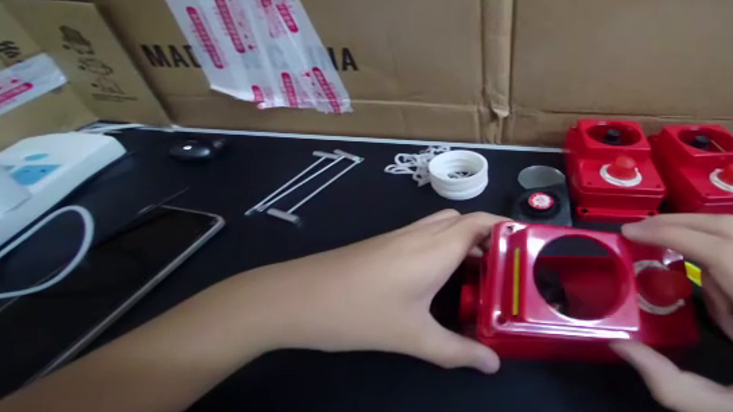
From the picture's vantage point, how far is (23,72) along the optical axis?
1.629 ft

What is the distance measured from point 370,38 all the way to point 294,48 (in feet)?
0.263

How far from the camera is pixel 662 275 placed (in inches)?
8.16

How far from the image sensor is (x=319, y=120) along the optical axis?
1.611 feet

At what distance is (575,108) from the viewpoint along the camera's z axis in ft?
1.238

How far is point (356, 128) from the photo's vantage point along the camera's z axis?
490 millimetres

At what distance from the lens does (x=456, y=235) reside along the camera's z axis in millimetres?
266

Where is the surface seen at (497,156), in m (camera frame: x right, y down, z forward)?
(0.129, -0.060, 0.412)

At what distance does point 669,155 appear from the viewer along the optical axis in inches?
12.59

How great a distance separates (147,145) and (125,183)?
0.242 feet

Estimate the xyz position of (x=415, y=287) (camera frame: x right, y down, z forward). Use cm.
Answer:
(2.8, 5.5, 25.0)

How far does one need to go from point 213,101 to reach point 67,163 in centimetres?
13.9

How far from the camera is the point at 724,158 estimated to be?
29.6cm

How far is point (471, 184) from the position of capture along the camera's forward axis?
1.226ft

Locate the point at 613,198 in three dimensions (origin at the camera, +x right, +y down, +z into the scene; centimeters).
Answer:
(19.7, -0.1, 31.9)

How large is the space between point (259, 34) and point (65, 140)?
261 millimetres
